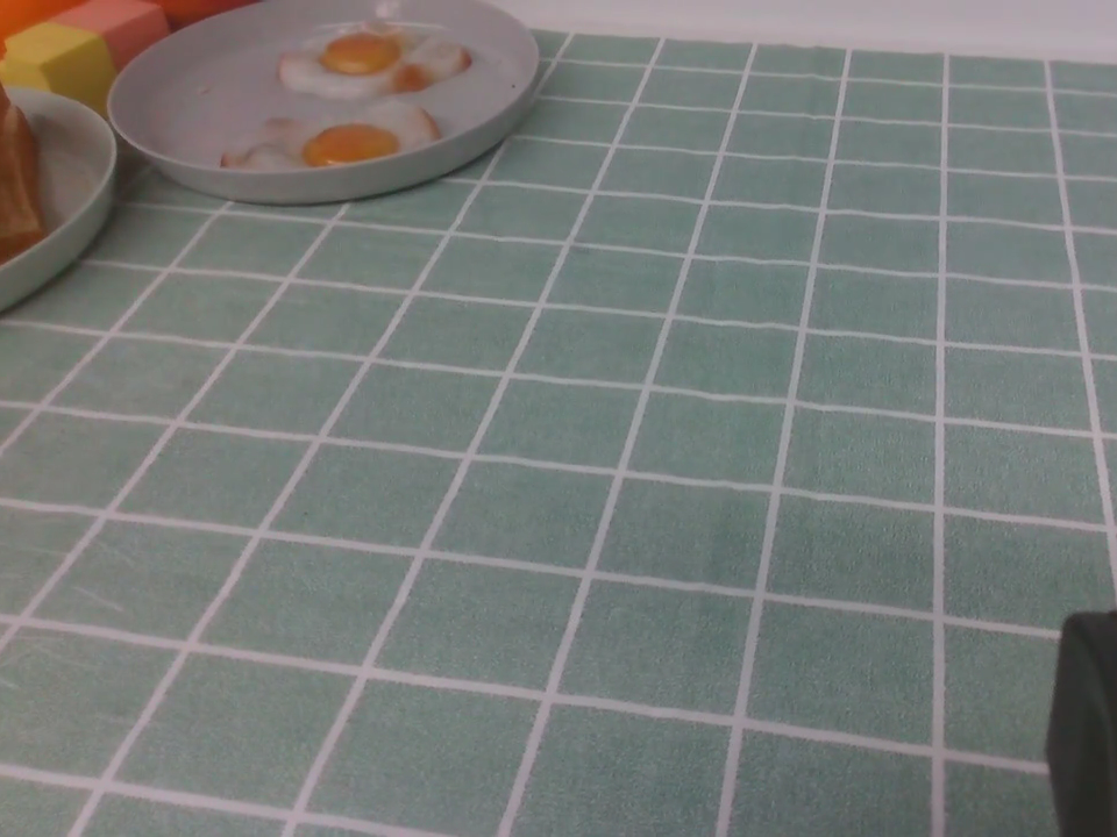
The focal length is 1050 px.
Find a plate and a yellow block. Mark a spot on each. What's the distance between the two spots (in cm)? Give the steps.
Plate: pixel (198, 91), depth ~ 49.2 cm
Yellow block: pixel (58, 59), depth ~ 45.7 cm
Difference in the image plane ~ 4.4 cm
Depth difference = 49.2 - 45.7 = 3.5 cm
Distance = sqrt(difference in the image plane**2 + depth difference**2) = sqrt(4.4**2 + 3.5**2) = 5.6 cm
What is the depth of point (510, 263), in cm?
40.1
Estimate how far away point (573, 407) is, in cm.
34.2
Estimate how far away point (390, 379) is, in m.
0.353
